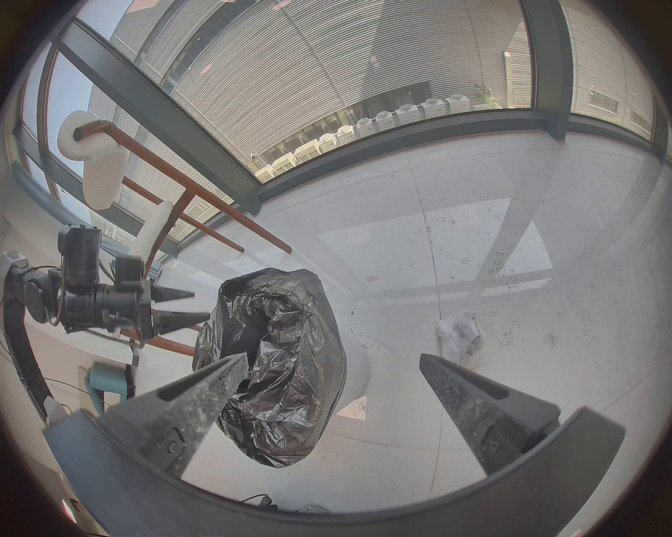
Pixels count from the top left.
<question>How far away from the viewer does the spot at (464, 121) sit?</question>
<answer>46.5 cm</answer>
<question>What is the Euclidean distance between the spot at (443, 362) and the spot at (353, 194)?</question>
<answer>64.9 cm</answer>
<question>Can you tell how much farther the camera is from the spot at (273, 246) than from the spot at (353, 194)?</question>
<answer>10.4 cm</answer>
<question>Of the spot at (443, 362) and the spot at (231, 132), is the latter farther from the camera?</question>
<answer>yep</answer>
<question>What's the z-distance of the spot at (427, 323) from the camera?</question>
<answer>36.3 cm</answer>
